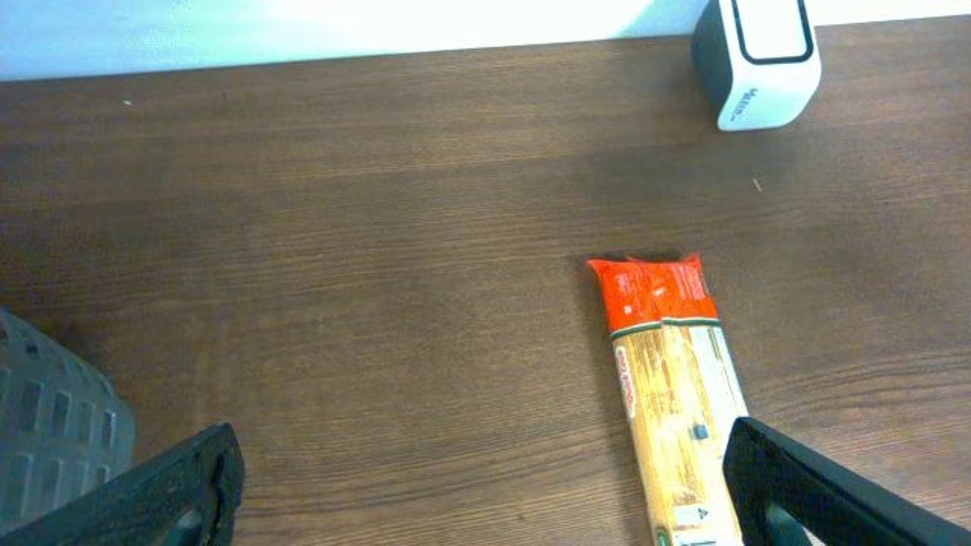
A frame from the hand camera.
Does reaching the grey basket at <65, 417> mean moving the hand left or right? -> The answer is left.
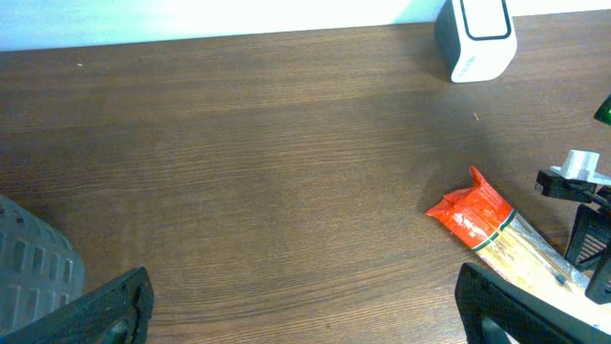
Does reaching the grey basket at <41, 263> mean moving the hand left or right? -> The answer is left.
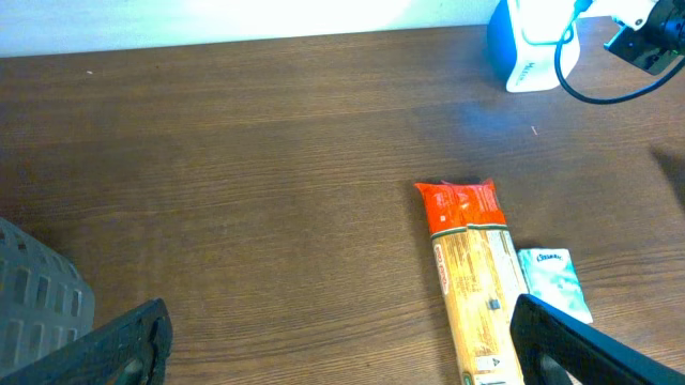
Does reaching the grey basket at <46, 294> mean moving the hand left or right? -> The answer is left.
